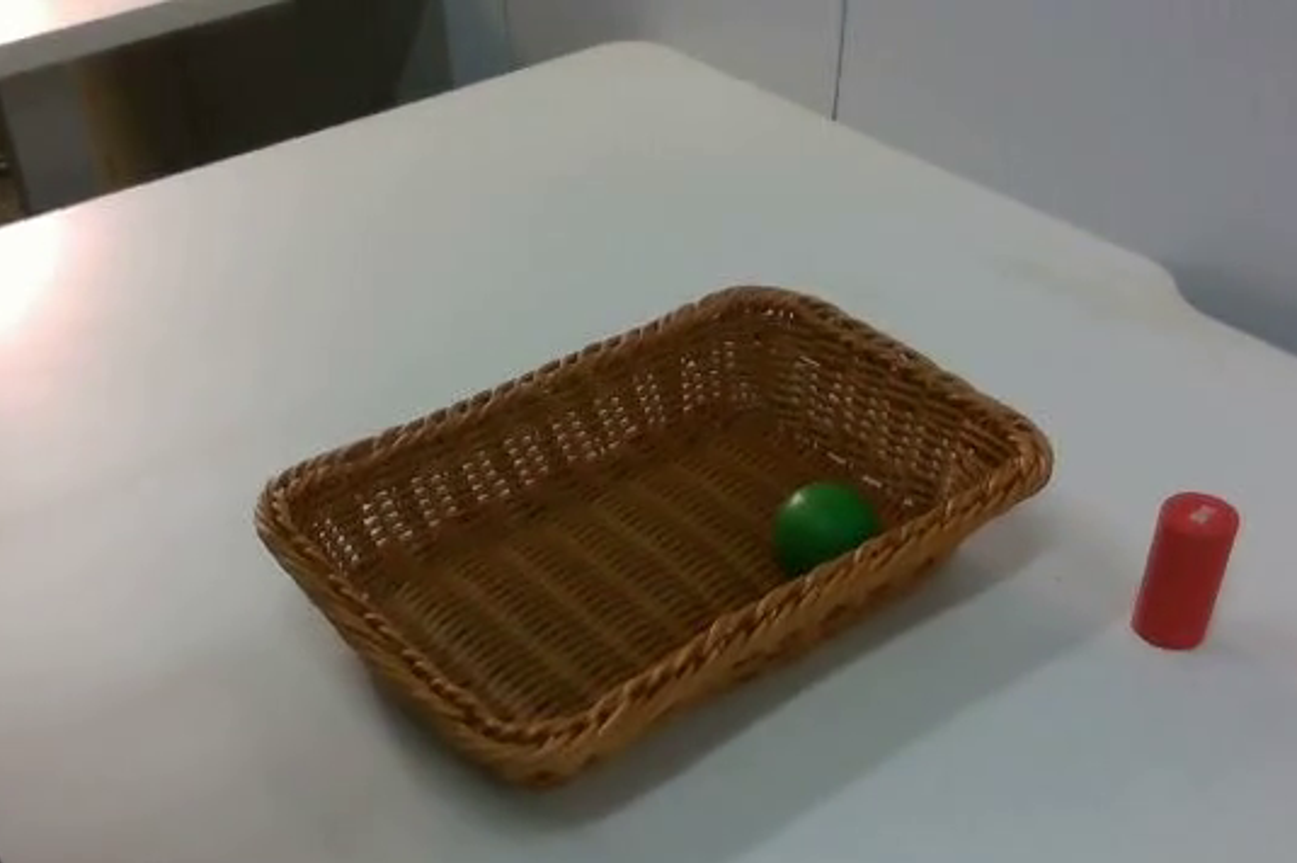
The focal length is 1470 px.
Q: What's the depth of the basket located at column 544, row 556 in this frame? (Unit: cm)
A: 64.5cm
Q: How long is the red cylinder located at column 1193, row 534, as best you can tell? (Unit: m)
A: 0.066m
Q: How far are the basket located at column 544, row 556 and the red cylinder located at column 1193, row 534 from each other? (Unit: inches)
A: 10.3in
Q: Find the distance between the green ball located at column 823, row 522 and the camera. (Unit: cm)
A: 60.3cm
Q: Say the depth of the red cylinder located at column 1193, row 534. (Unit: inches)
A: 22.7in
